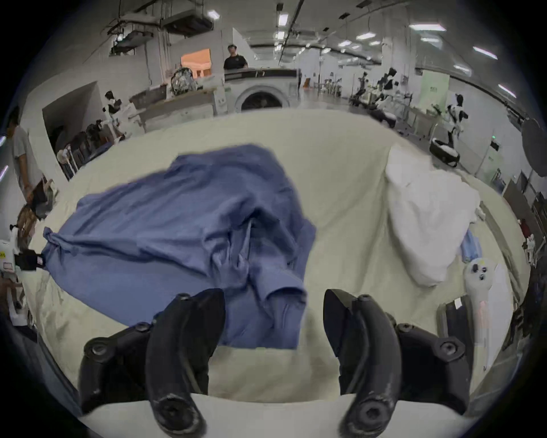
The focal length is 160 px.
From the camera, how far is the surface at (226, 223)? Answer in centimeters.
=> 20.9
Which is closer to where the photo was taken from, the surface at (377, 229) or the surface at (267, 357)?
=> surface at (267, 357)
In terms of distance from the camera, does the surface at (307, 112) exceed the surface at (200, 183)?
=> yes
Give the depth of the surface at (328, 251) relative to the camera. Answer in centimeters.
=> 17.7
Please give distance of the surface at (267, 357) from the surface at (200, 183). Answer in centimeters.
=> 25.5
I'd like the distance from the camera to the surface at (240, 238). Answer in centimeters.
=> 19.9
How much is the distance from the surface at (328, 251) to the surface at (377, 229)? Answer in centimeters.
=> 8.2
